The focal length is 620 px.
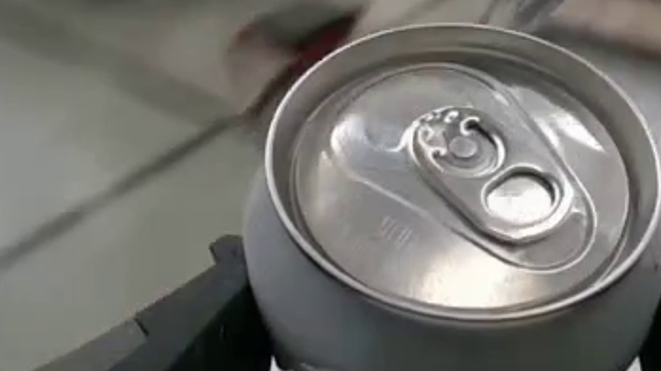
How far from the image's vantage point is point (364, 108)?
3.53 inches

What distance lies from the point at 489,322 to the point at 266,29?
2209mm

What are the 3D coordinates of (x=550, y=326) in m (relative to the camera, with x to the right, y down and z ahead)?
(0.026, 0.017, 0.071)

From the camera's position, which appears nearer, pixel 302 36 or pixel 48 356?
pixel 48 356

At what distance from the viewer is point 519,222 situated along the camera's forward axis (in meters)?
0.077

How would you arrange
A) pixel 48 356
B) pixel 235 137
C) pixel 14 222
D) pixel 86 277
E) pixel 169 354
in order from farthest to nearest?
pixel 235 137
pixel 14 222
pixel 86 277
pixel 48 356
pixel 169 354

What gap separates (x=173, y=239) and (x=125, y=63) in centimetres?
130.0

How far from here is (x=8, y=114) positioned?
254.4 cm

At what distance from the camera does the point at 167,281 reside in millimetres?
1734

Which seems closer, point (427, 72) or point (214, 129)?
point (427, 72)

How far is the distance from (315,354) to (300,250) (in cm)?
1.3

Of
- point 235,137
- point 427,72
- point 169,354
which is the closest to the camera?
point 169,354

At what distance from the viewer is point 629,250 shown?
0.245 ft

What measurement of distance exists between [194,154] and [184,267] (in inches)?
22.26

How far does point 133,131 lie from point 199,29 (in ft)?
3.026

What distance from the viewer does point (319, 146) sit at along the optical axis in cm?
8.7

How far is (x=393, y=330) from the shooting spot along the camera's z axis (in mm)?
73

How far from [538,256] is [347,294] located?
0.024m

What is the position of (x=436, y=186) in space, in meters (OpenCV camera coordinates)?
(0.014, 0.000, 0.081)

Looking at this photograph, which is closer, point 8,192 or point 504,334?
point 504,334

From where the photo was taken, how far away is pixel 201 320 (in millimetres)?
75

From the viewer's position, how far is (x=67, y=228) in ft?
6.410

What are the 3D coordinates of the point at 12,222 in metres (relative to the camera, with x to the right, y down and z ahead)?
(-0.967, 0.111, 2.003)
